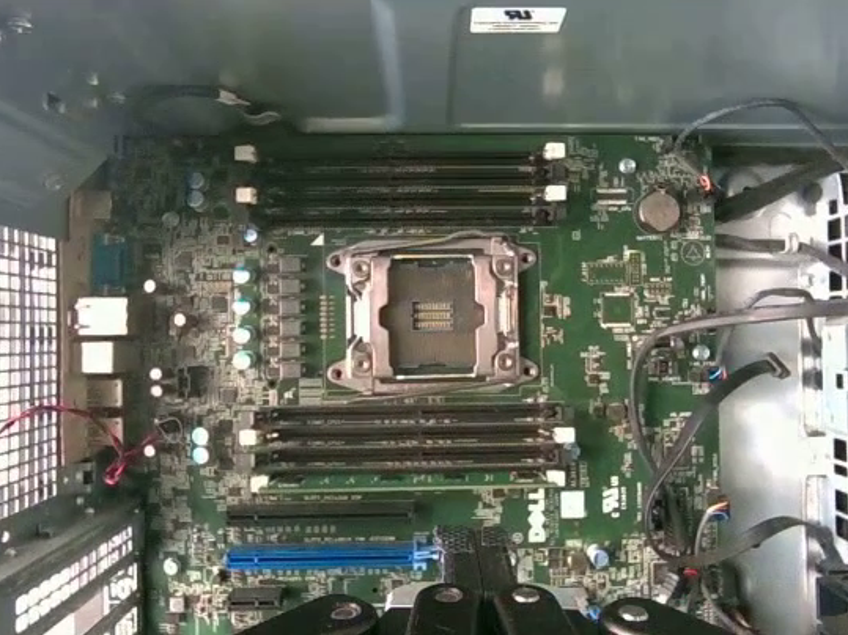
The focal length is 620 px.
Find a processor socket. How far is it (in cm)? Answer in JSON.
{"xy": [433, 304], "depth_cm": 30.7}
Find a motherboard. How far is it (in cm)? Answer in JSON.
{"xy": [390, 326], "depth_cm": 30.5}
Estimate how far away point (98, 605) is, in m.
0.263
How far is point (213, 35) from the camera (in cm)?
20.9
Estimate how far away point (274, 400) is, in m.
0.307
